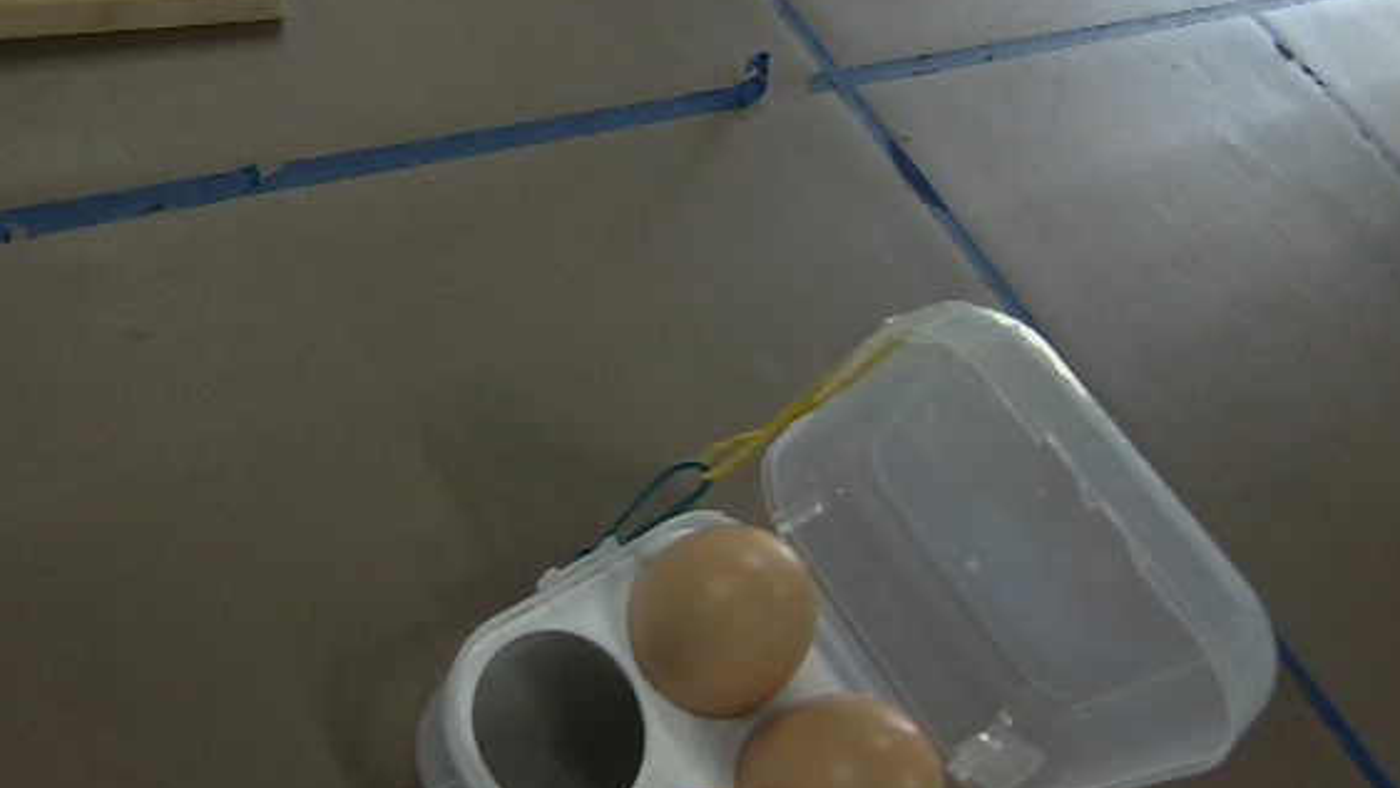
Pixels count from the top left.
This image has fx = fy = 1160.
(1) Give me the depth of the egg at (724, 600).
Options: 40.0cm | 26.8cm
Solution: 26.8cm
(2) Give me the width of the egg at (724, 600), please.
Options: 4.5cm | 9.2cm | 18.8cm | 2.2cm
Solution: 4.5cm
